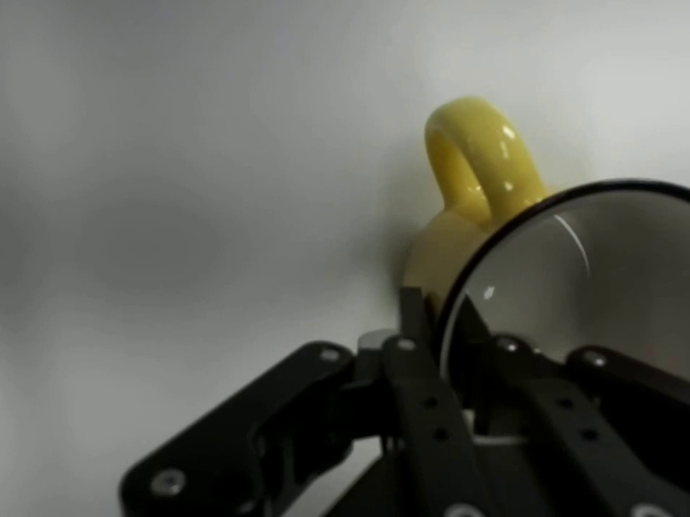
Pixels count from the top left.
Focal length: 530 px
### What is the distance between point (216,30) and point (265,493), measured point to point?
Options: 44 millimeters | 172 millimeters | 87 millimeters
172 millimeters

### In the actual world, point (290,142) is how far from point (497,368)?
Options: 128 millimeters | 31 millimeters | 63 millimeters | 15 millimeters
128 millimeters

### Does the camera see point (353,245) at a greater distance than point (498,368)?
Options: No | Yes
Yes

